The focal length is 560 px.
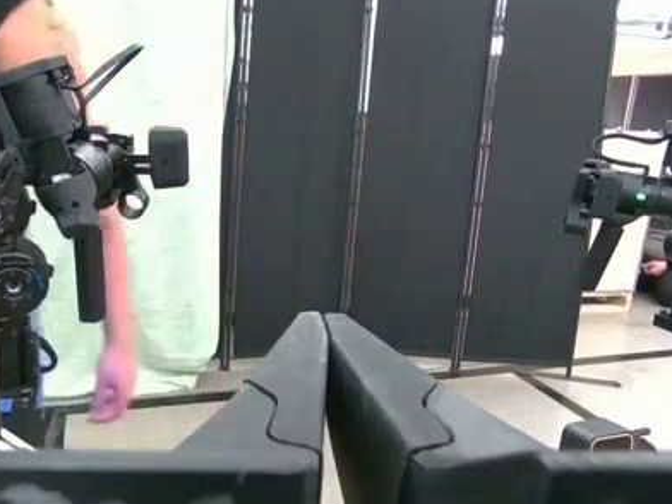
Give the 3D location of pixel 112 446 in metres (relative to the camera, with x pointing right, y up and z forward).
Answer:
(-0.837, -0.726, 1.981)

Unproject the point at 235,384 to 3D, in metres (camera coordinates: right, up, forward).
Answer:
(-0.465, -0.604, 2.498)

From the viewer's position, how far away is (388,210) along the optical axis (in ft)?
8.784

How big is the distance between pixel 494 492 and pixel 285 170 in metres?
2.463

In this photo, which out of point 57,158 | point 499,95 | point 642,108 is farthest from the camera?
point 642,108

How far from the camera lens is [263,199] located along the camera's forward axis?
8.054 ft

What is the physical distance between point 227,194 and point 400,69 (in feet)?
3.194

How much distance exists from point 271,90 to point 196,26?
1.353ft

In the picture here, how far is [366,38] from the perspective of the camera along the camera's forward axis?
8.068 ft

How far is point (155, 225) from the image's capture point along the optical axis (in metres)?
2.243

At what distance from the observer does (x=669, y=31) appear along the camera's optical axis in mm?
4721

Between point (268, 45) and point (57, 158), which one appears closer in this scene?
point (57, 158)

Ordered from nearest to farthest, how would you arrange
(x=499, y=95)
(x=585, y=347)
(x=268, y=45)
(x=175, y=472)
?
1. (x=175, y=472)
2. (x=268, y=45)
3. (x=499, y=95)
4. (x=585, y=347)

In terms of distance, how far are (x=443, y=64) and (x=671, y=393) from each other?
5.913 feet

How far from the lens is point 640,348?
3196mm

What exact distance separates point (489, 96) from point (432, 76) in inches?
11.46

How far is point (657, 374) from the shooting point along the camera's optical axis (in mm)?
2868

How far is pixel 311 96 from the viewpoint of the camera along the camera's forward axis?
2.426 meters

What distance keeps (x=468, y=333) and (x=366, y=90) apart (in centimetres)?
130.1

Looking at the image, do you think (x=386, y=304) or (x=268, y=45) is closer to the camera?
(x=268, y=45)

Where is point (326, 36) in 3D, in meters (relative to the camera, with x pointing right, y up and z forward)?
(-0.049, 0.933, 2.387)

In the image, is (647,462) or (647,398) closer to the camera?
(647,462)

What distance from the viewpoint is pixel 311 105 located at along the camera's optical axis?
2.436 metres
